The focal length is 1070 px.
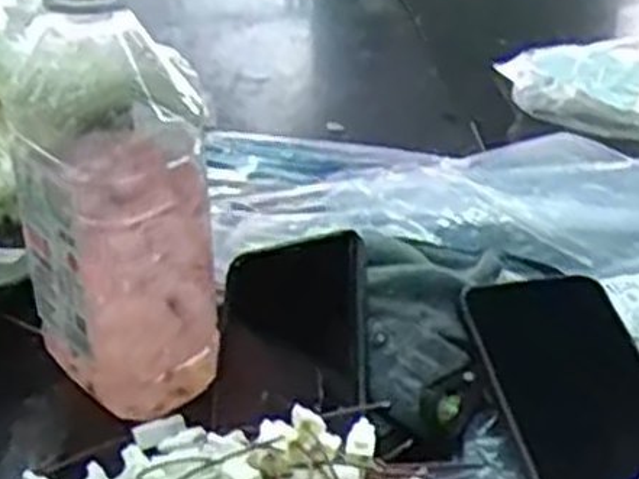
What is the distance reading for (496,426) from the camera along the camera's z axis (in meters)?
0.512

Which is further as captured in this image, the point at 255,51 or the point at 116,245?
the point at 255,51

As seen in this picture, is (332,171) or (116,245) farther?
(332,171)

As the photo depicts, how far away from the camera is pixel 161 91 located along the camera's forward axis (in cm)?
46.7

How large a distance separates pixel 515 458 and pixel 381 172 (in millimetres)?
283

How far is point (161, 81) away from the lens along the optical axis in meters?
0.467

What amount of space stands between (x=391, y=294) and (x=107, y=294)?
14.7 centimetres

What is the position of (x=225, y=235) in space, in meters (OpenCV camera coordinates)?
(-0.059, -0.003, 0.667)

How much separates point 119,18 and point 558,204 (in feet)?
1.103

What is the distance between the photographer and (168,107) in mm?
473

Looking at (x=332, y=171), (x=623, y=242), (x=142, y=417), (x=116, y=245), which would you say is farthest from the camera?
(x=332, y=171)

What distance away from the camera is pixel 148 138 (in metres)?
0.487

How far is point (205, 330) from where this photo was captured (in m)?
0.543

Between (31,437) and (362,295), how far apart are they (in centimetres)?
18.1

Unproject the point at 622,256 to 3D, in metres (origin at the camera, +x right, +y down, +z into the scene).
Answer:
(0.185, 0.011, 0.650)

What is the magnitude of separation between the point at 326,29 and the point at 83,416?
779 millimetres

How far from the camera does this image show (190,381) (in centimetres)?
54.7

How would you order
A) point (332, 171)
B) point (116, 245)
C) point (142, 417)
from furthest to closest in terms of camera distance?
point (332, 171) → point (142, 417) → point (116, 245)

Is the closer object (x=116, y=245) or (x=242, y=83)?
(x=116, y=245)

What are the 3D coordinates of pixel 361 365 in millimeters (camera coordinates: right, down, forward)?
(20, 60, 512)

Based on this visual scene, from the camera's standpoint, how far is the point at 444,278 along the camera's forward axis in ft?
1.908

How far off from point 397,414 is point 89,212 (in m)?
0.167

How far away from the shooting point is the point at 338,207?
68.8cm
